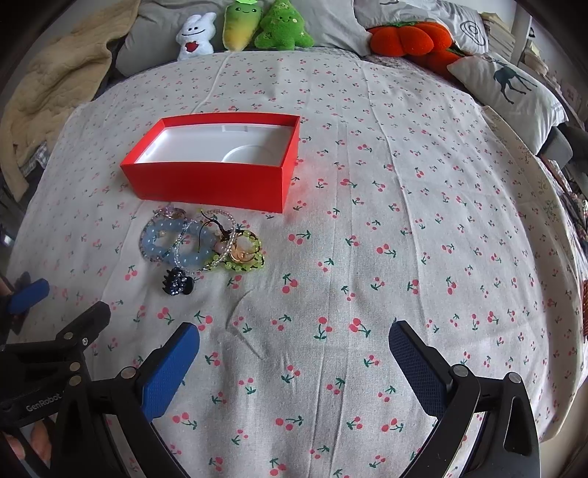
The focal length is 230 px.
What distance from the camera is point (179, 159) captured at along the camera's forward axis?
197 millimetres

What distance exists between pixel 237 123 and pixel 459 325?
306 mm

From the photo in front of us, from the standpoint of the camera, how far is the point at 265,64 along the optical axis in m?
0.322

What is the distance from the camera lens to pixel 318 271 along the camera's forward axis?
184 millimetres

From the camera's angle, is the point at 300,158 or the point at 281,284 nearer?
the point at 281,284

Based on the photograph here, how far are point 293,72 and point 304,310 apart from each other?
0.419 metres

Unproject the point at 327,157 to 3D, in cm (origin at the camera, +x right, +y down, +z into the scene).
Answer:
(3.9, -12.1, 24.9)

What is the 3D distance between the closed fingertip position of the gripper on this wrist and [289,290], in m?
0.049

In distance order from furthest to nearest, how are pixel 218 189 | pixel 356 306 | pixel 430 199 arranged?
1. pixel 430 199
2. pixel 218 189
3. pixel 356 306

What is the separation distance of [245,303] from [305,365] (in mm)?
64

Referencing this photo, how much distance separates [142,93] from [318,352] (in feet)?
1.910

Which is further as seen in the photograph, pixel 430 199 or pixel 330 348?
pixel 430 199

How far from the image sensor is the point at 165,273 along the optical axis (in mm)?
180

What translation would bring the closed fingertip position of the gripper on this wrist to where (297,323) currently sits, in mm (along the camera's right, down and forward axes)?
(1, 10, 32)

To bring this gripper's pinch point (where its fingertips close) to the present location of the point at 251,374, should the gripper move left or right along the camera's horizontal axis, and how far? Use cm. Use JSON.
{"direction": "left", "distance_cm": 3.1}

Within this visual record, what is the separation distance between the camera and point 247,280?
0.180 meters

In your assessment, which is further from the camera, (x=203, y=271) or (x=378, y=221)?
(x=378, y=221)

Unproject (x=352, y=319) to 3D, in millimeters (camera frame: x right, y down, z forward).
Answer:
(44, 46, 164)

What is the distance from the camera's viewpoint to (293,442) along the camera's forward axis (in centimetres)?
11.9

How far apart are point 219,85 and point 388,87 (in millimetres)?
331

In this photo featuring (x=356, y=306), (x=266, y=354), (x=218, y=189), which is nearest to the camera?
(x=266, y=354)

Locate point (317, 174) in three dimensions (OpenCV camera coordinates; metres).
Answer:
(0.025, -0.093, 0.235)

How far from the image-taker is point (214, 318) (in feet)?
0.528

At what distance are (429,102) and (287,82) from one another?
28.3cm

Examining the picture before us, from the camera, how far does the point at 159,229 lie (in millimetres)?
200

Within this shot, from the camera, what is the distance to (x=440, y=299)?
0.176 m

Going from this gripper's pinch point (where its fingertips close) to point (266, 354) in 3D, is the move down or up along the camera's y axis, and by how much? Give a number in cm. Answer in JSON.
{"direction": "down", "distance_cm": 3.0}
